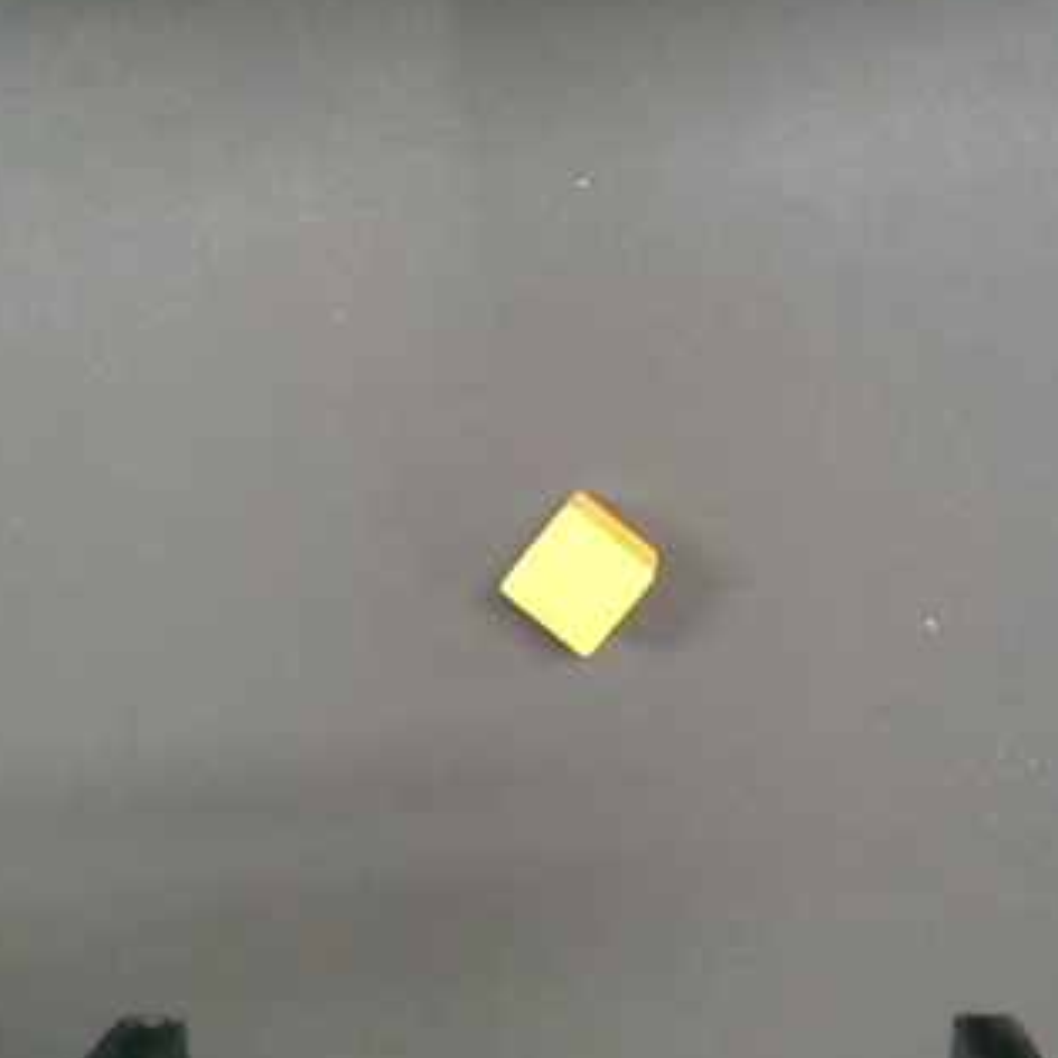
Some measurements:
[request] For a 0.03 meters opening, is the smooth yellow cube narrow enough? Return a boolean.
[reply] false
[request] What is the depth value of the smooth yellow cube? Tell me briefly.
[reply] Roughly 0.570 meters.
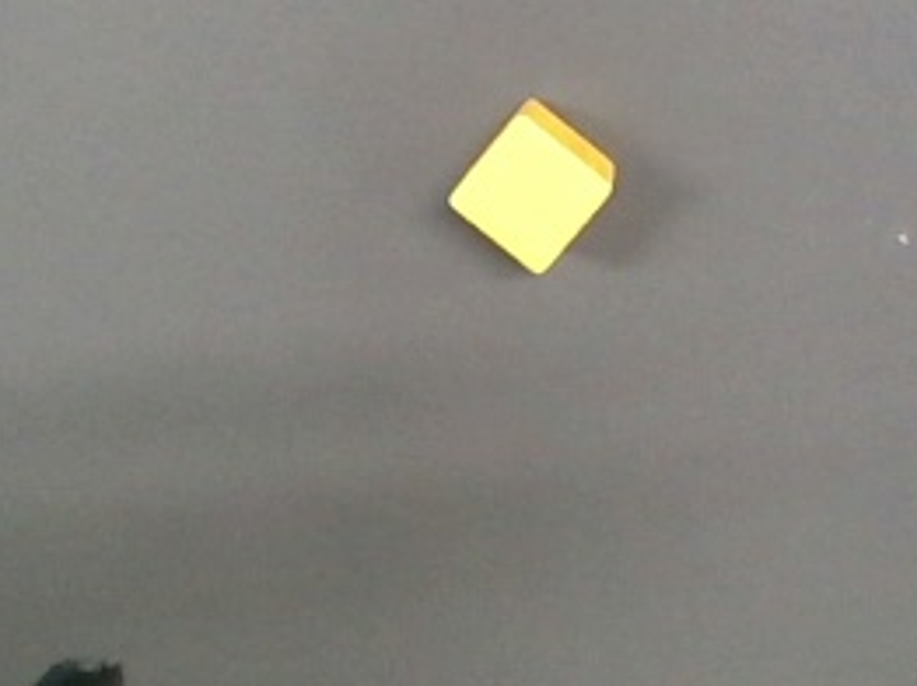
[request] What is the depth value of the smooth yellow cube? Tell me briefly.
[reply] Roughly 0.562 meters.
